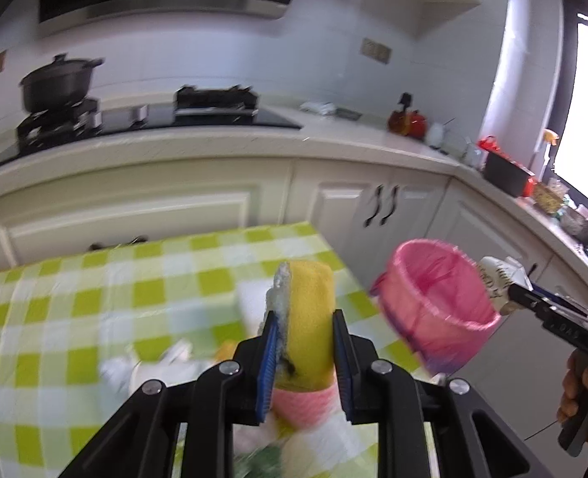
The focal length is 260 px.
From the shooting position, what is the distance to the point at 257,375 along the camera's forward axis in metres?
0.07

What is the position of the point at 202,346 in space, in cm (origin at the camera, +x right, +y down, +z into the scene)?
(-12.0, 13.6, 29.9)

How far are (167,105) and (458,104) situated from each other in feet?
3.66

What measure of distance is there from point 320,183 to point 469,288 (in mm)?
405

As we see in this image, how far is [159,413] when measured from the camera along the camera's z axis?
0.170 feet

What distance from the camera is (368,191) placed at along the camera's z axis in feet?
2.14

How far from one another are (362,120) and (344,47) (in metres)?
0.37

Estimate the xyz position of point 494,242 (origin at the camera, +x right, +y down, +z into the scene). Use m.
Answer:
(0.627, 0.000, 0.636)

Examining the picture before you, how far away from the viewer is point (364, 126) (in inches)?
35.21

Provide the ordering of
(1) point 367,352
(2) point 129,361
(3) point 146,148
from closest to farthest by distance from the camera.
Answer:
(1) point 367,352, (2) point 129,361, (3) point 146,148

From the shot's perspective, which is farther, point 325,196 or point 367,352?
point 325,196

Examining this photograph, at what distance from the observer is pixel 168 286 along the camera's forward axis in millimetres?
372

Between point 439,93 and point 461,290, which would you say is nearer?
point 461,290

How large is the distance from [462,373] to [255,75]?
139.8 cm

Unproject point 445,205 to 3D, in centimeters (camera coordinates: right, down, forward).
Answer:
(53.2, -12.9, 80.3)

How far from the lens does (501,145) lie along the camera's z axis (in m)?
0.92

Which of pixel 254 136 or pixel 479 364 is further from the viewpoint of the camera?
pixel 479 364

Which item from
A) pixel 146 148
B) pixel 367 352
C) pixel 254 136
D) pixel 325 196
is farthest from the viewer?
pixel 325 196

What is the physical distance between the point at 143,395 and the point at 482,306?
0.55 m

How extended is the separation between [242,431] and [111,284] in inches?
12.43

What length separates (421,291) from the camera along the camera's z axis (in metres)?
0.55

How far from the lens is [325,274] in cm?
12.5

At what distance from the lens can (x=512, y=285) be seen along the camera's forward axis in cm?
19.6
